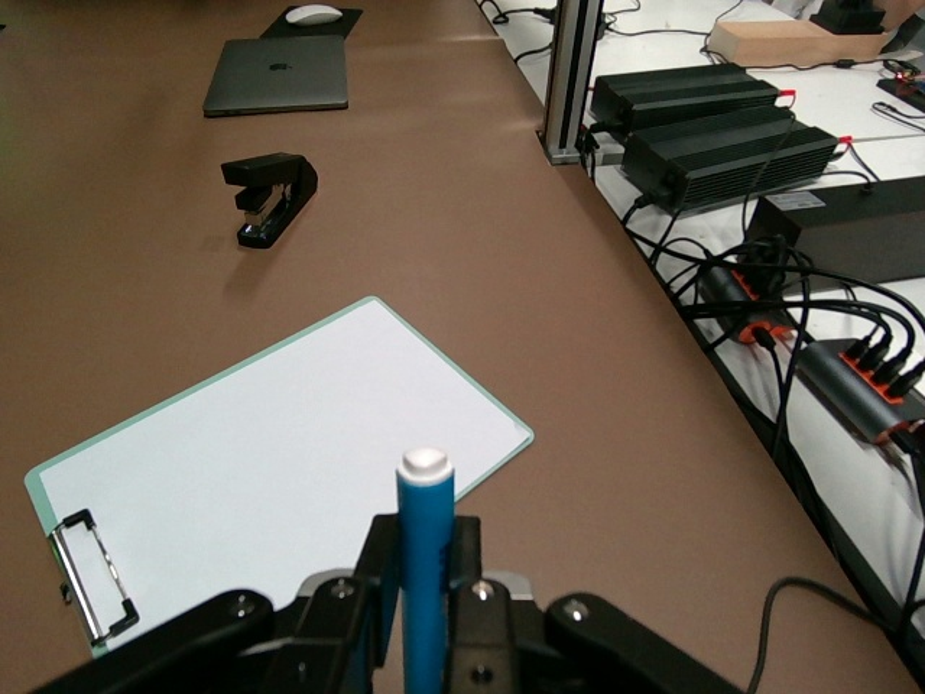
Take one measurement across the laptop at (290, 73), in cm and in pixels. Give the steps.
Real span ≈ 21.2 cm
Opposite edges: (212, 79), (345, 70)
Apparent span = √((345 - 212)² + (79 - 70)²) = 133 px
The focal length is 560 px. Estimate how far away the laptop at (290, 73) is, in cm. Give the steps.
Depth = focal length · real span / apparent span = 560 · 21.2 / 133 = 89.3 cm
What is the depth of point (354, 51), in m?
1.028
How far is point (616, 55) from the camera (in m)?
1.058
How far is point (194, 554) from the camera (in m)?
0.363
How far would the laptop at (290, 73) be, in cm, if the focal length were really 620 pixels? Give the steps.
Depth = focal length · real span / apparent span = 620 · 21.2 / 133 = 98.8 cm
